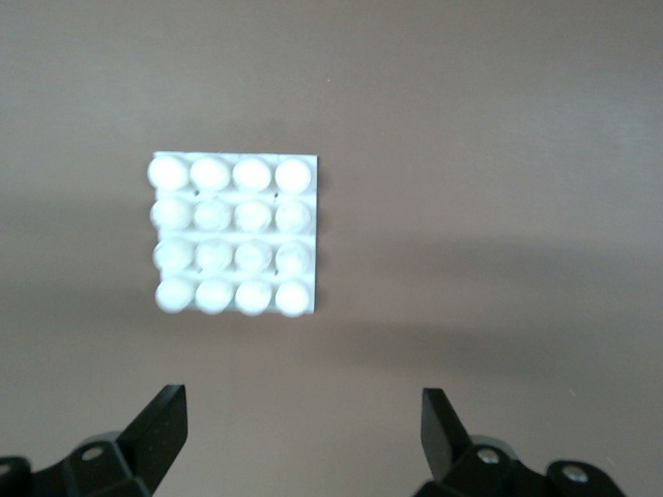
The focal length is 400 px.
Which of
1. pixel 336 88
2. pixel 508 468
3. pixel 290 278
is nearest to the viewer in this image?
pixel 508 468

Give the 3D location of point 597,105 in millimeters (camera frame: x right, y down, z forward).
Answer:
(197, -109, 298)

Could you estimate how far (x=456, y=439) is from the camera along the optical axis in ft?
0.375

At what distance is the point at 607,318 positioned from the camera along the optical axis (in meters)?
0.329

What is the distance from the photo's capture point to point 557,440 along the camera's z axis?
1.153 ft

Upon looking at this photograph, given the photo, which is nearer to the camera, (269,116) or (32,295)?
(269,116)

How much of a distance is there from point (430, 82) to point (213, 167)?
0.568 feet

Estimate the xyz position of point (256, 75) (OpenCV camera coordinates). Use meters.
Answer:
(-0.059, -0.132, 0.301)

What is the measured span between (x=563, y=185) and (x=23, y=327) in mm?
466

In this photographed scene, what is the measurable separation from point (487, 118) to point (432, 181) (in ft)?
0.202

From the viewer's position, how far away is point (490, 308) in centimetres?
33.0

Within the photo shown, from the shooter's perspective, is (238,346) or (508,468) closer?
(508,468)

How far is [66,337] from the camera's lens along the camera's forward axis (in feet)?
1.138

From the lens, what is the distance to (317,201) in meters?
0.319

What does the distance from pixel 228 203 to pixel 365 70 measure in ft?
0.475

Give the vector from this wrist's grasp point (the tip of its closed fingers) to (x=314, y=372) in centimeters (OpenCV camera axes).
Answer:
(-0.6, 4.6, 18.3)

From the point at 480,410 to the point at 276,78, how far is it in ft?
1.061

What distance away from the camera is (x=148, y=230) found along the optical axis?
0.328 m

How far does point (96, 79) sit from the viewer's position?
1.000 ft

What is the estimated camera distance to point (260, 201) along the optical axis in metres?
0.311

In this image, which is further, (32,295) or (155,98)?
(32,295)

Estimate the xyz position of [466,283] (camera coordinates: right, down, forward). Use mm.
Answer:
(108, 27, 327)

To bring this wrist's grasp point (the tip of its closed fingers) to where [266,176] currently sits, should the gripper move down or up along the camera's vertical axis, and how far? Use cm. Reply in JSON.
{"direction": "up", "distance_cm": 11.5}

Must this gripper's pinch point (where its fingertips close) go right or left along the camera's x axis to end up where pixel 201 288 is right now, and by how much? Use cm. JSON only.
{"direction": "left", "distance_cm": 9.6}

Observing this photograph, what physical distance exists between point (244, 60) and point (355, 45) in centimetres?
8.4

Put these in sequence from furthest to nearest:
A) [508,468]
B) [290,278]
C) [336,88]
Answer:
[290,278] → [336,88] → [508,468]

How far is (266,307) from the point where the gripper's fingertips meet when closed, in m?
0.174
